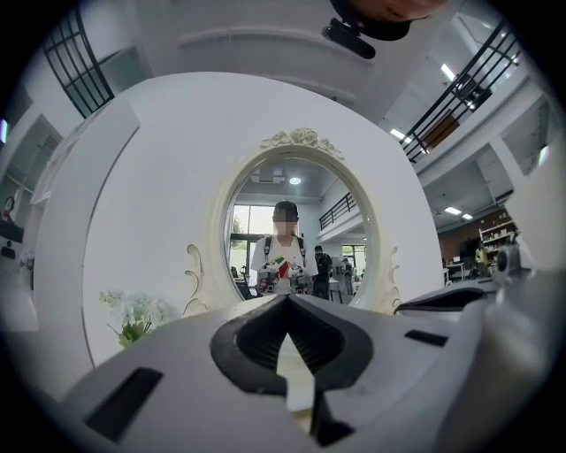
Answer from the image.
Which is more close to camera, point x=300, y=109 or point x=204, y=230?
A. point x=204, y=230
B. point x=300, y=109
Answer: A. point x=204, y=230
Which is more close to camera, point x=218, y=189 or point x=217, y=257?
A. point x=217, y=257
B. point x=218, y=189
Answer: A. point x=217, y=257
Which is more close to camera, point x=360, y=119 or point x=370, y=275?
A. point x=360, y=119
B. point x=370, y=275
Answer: B. point x=370, y=275
